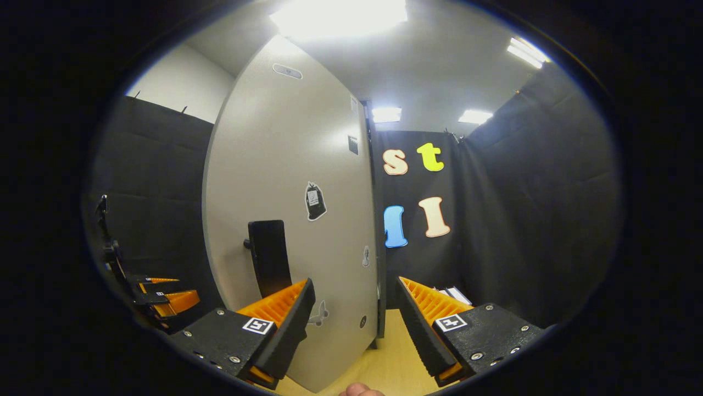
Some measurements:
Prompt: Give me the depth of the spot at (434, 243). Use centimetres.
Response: Approx. 100.1 cm.

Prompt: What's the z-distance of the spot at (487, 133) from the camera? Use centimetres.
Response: Approx. 78.0 cm.

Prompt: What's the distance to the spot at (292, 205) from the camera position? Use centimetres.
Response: Approx. 19.3 cm.

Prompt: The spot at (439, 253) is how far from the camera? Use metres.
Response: Approx. 0.972 m.

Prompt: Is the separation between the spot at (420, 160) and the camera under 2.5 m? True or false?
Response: True.

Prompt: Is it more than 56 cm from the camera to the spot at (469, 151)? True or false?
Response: True.

